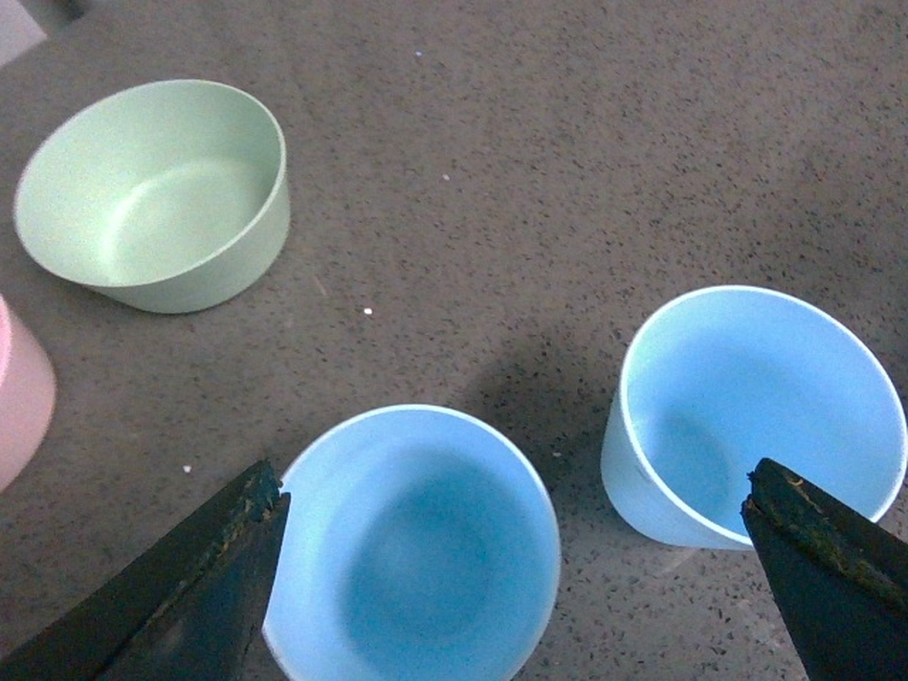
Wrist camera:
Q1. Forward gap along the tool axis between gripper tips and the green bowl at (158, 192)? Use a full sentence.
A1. Measured along the approach axis, the fingertips are short of the green bowl at (158, 192) by 8.7 in.

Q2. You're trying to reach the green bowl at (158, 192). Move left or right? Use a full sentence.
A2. Relative to the end effector, the green bowl at (158, 192) falls on the left.

